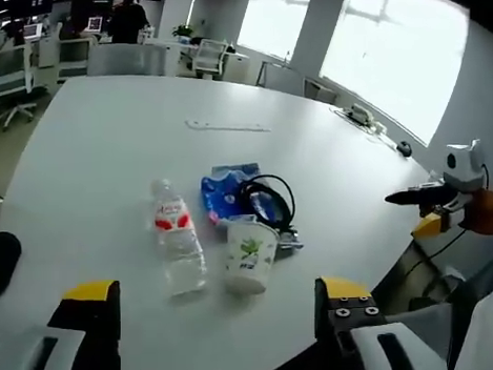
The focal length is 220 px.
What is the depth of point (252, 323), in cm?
23.5
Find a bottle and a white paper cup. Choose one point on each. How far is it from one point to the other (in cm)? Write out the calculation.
Bottle: pixel (177, 237), depth ≈ 26.3 cm
White paper cup: pixel (251, 240), depth ≈ 27.0 cm
Gap across the image ≈ 9.2 cm
Depth gap = 27.0 − 26.3 = 0.7 cm
Total distance = √(gap across the image² + depth gap²) = √(9.2² + 0.7²) = 9.2 cm
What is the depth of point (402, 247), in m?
0.413
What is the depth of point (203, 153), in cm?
50.9
